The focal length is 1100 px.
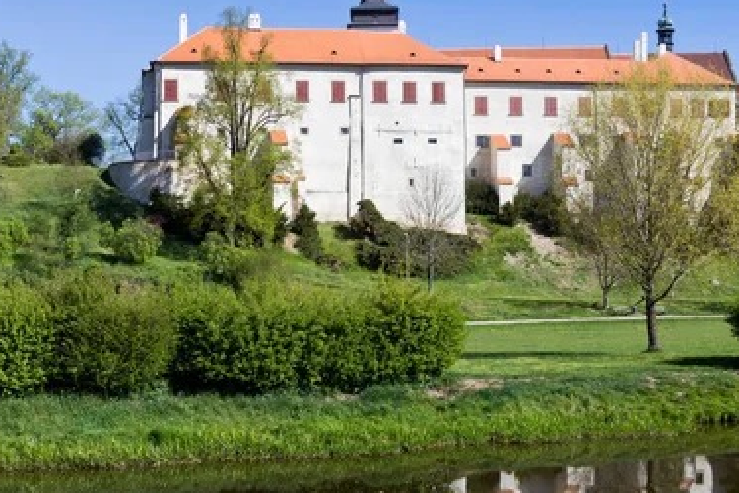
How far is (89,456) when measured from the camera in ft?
57.6

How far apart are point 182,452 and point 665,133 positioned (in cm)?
1363

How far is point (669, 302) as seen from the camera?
3960cm

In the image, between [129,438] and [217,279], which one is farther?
[217,279]

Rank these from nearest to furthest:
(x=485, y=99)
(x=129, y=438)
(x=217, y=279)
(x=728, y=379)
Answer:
(x=129, y=438), (x=728, y=379), (x=217, y=279), (x=485, y=99)

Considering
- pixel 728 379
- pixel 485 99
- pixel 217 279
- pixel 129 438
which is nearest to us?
pixel 129 438

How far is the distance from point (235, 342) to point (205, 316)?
704 mm

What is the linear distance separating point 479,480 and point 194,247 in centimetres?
2714

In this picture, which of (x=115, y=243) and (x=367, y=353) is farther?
(x=115, y=243)

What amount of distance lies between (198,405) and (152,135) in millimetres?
31721

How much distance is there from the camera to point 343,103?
49.6 metres

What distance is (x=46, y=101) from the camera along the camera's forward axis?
6781cm

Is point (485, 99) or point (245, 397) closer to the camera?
point (245, 397)

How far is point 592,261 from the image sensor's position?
42777 millimetres

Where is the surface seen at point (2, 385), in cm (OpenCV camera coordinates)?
(-623, 236, 1895)

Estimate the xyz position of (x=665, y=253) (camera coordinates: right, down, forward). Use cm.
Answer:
(681, 16, 2521)

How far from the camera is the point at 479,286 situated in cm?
4328

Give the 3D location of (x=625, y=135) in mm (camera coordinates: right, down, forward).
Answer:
(6258, -2721, 26801)

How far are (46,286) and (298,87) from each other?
98.3ft

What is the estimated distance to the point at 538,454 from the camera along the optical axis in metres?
18.4

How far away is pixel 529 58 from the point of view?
56565mm

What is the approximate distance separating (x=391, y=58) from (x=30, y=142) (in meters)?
22.8

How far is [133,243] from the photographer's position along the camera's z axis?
38560 mm
